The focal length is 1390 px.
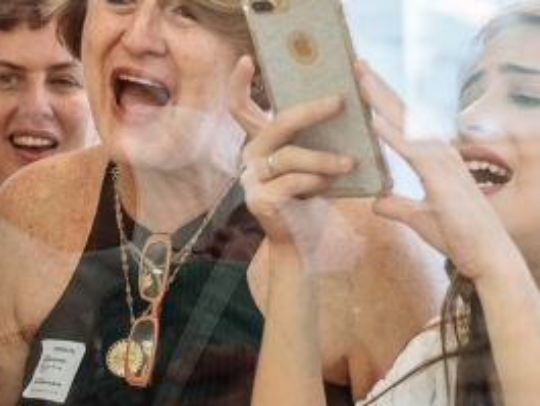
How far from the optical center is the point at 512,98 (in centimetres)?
123

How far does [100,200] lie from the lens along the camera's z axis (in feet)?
3.98

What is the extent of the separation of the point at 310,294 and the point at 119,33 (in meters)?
0.28

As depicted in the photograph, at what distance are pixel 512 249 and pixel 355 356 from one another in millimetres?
164

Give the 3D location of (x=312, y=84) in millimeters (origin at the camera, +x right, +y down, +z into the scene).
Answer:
(35, -97, 1151)

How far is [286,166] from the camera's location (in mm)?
1177

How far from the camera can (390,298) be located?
1.24m

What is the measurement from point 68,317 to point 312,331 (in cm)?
22

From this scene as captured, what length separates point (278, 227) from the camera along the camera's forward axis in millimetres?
1211

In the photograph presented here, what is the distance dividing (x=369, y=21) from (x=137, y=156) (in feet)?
0.75

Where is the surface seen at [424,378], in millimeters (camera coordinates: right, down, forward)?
(135, 154, 1243)

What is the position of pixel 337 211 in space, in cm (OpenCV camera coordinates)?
(6, 1, 120)

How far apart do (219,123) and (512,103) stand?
26cm

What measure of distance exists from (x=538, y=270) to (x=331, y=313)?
0.18m

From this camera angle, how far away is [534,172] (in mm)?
1235

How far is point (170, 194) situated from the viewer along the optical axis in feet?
3.95

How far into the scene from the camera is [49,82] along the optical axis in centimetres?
121

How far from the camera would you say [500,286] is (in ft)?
4.01
